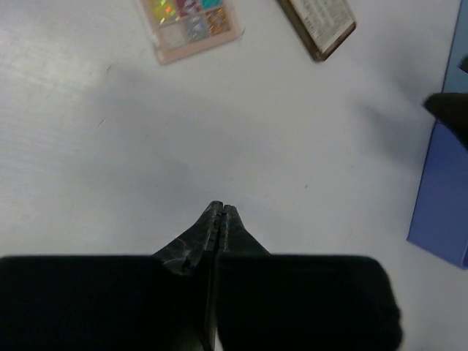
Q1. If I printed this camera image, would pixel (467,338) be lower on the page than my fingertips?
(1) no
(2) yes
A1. 2

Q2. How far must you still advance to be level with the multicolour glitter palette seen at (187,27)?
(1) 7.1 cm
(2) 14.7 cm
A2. 2

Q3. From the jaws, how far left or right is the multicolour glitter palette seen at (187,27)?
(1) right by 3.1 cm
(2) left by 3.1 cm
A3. 2

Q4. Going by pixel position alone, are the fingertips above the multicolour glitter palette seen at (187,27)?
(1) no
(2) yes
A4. 1

